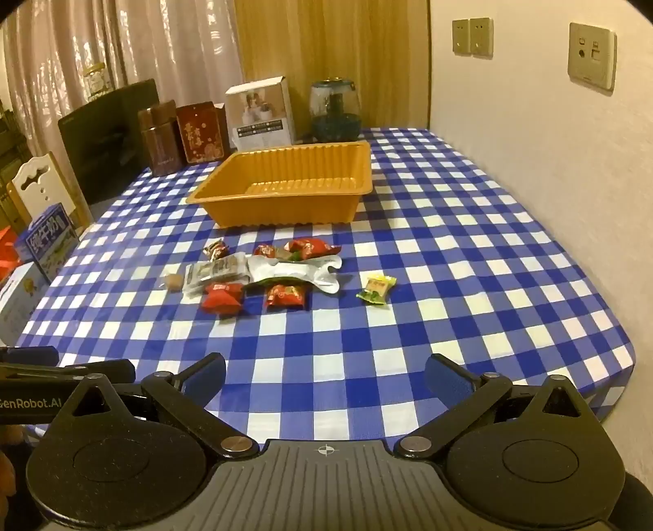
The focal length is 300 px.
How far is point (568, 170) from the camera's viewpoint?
12.08 inches

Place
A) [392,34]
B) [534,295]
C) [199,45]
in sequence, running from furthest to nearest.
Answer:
[199,45]
[392,34]
[534,295]

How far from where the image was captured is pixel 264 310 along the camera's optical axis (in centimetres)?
31.7

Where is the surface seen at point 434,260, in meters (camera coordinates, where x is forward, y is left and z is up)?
(0.353, -0.133, 0.025)

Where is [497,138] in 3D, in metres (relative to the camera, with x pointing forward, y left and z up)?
(0.465, -0.327, 0.272)

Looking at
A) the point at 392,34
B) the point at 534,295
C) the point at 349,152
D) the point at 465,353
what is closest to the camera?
the point at 465,353

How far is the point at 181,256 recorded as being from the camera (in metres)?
0.41

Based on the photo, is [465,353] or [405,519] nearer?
[405,519]

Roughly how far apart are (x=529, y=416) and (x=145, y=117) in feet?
2.76

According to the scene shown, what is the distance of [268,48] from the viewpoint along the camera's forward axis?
603 millimetres

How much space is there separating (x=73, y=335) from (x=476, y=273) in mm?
525

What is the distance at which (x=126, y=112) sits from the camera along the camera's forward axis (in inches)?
28.96

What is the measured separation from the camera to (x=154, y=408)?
6.9 centimetres

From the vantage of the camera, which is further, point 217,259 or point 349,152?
point 349,152

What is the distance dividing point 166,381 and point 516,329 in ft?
1.00

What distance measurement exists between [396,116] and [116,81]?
5.026 ft

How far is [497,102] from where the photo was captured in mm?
426

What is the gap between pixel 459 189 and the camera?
48.8cm

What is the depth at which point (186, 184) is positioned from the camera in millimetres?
615

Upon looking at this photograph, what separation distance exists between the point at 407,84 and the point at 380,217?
1.762 feet

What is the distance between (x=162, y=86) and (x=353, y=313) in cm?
171.7

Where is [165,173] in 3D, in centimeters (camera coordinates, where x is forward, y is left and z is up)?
(68.3, 41.5, 28.2)

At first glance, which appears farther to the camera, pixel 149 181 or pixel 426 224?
pixel 149 181
